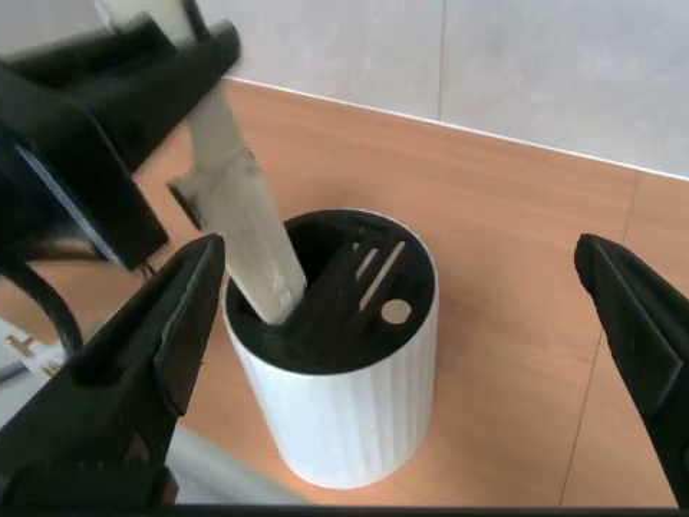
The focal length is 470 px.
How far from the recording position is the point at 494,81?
70.4cm

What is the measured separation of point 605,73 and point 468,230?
287mm

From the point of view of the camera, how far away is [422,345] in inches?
12.24

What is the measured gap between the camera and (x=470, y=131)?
78.4 centimetres

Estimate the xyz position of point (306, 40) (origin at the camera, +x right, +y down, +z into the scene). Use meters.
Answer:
(-0.066, -0.380, 0.816)

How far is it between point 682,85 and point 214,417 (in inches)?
27.65

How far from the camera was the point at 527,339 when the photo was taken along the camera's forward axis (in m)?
0.509

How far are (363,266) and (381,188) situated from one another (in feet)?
1.274

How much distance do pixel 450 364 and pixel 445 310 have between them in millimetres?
71

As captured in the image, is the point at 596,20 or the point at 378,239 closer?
the point at 378,239

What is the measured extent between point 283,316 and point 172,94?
0.174 metres

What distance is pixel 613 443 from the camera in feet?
1.393

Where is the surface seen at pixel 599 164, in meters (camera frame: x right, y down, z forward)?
(0.393, -0.145, 0.698)

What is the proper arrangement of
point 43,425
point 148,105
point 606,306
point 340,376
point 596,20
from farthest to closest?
1. point 596,20
2. point 340,376
3. point 148,105
4. point 606,306
5. point 43,425

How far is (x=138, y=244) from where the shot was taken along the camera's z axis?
15.9cm

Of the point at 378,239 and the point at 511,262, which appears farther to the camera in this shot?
the point at 511,262

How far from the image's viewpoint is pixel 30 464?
0.062 meters

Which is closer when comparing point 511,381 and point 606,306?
point 606,306

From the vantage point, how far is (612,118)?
2.152 feet

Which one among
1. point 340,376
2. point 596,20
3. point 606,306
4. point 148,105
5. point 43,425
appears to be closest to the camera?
point 43,425

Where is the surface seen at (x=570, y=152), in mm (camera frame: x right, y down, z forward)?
(359, -168, 720)

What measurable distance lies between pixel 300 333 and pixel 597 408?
330 mm

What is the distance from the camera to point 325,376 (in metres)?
0.282
